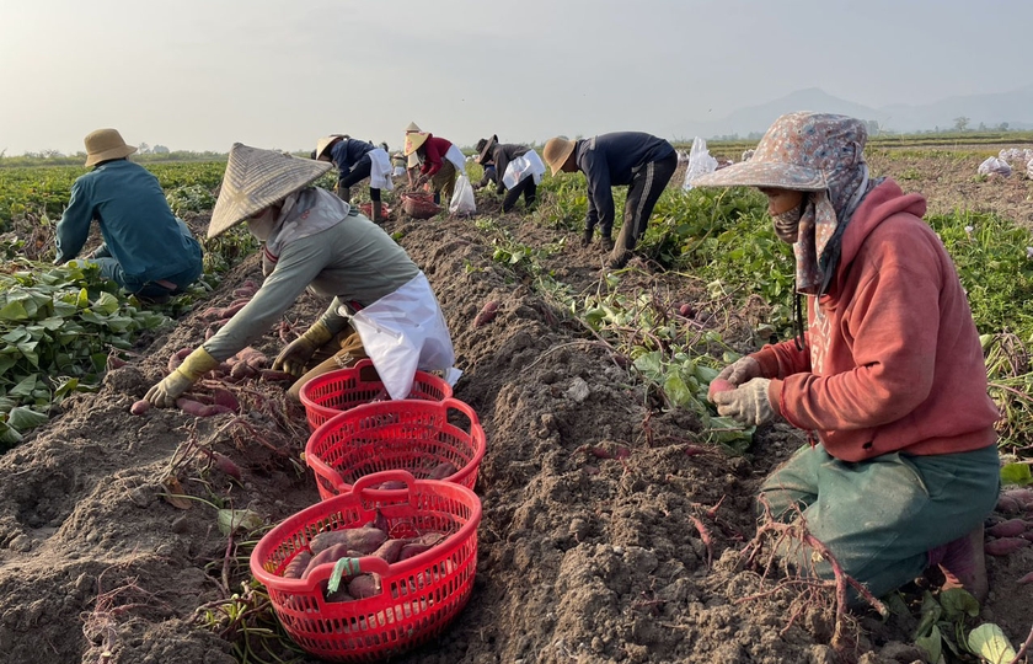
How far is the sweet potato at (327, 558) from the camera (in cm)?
198.5
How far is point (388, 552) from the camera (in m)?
2.037
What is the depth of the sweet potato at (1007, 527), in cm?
207.0
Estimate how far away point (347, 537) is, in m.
2.102
